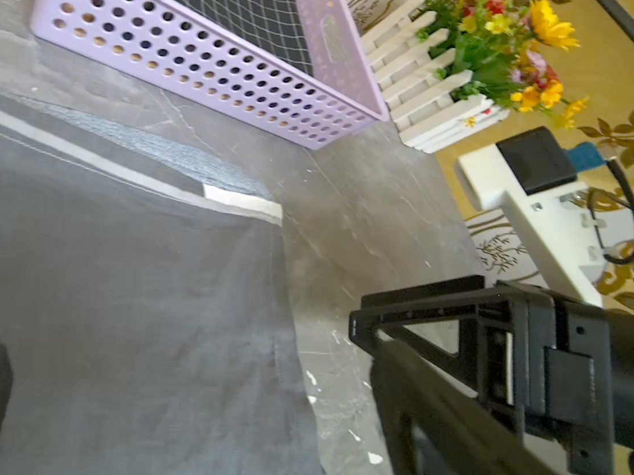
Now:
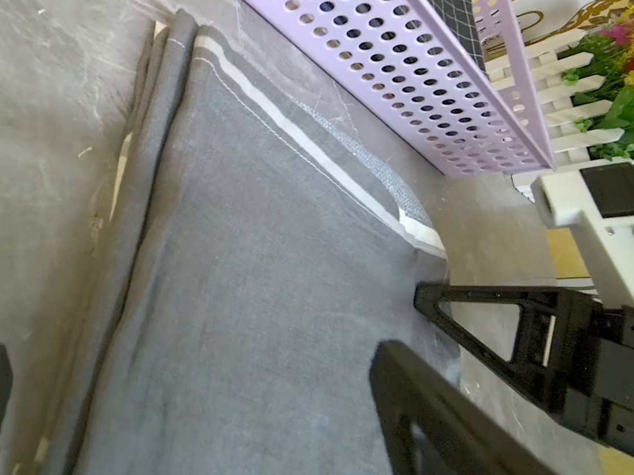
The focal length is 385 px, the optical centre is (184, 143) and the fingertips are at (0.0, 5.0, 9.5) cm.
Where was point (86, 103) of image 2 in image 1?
out of view
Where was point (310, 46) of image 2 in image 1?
[118, 63]
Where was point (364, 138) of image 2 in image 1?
[201, 132]
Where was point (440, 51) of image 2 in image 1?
[222, 42]
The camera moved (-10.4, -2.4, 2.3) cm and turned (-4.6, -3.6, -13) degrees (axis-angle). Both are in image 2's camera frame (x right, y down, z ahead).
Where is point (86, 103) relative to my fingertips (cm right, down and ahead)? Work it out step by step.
In image 1: out of view, so can't triangulate
Estimated depth: about 16.1 cm
Right of the camera = (x - centre x) * depth / focal length = (86 - 184) * 16.1 / 385 = -4.1 cm
Down from the camera = (y - centre y) * depth / focal length = (103 - 143) * 16.1 / 385 = -1.7 cm
Offset = (right, down, depth) - fingertips = (-4.1, -1.7, 16.1) - (0.0, 5.0, 9.5) = (-4.1, -6.7, 6.6) cm
Would the fingertips close on that exact spot? no
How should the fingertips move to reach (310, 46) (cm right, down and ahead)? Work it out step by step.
In image 1: (118, 63)
Lens distortion: small
Corrected for the turn = (118, 63) rotated by (4.6, 3.6, 13) degrees = (165, 21)
Parallax in x = 165 - 310 = -145 px
Pixels from centre = 165 - 184 = -19 px
Depth = (focal length * move right - pixels from centre * move ahead) / parallax = (385 * (-10.4) - (-19) * 2.3) / (-145) = (-4004 - (-43.7)) / (-145) = -3960.3 / (-145) = 27.3 cm
Right of the camera: about 8.9 cm
Down from the camera: about -6.5 cm
Offset = (right, down, depth) - fingertips = (8.9, -6.5, 27.3) - (0.0, 5.0, 9.5) = (8.9, -11.5, 17.8) cm
Would the fingertips close on that exact spot? no
